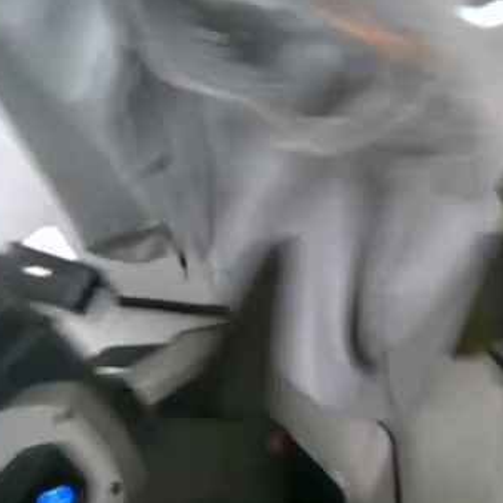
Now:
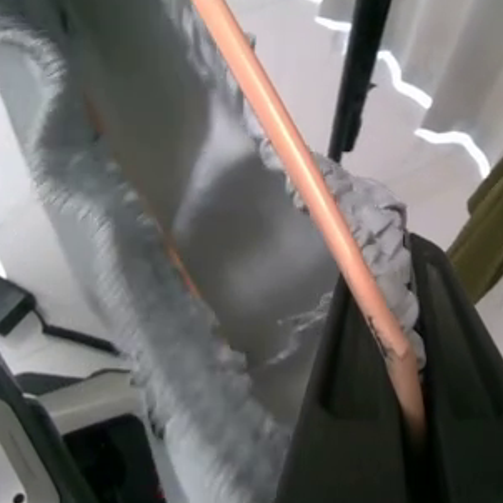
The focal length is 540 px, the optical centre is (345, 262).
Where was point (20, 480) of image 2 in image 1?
[113, 467]
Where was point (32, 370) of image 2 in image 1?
[114, 343]
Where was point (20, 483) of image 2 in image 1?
[114, 471]
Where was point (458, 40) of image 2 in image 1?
out of view
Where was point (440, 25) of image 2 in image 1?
out of view
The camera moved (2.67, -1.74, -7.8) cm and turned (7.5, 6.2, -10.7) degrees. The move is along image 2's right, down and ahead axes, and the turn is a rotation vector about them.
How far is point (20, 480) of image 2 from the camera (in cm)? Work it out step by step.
Match in image 1: (113, 467)
Lens distortion: too large to triangulate
Depth ≈ 37.5 cm
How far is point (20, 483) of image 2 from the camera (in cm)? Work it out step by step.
Match in image 1: (114, 471)
Lens distortion: too large to triangulate
Depth ≈ 37.3 cm
